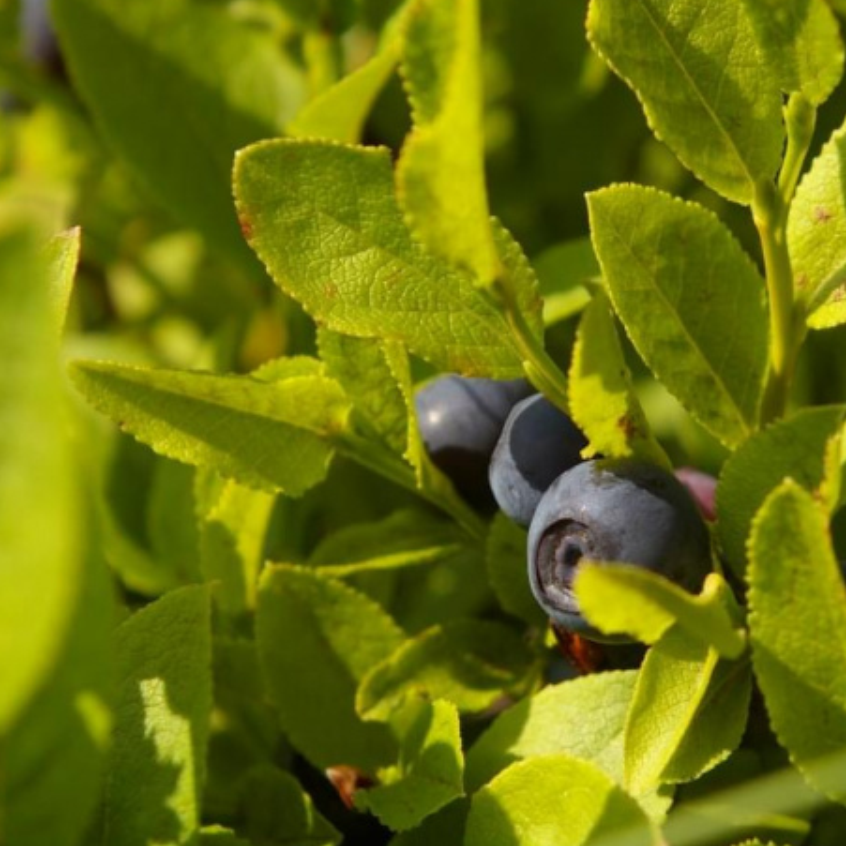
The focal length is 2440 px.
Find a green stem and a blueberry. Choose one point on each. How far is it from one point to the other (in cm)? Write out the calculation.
Green stem: at (777, 302), depth ≈ 11.0 cm
Blueberry: at (612, 531), depth ≈ 10.3 cm
Offset across the image ≈ 1.3 cm
Depth offset = 11.0 − 10.3 = 0.7 cm
Total distance = √(offset across the image² + depth offset²) = √(1.3² + 0.7²) = 1.5 cm
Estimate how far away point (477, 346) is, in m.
0.109
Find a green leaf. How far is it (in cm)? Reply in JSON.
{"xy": [145, 781], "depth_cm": 10.3}
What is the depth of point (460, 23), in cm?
9.0
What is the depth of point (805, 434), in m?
0.103
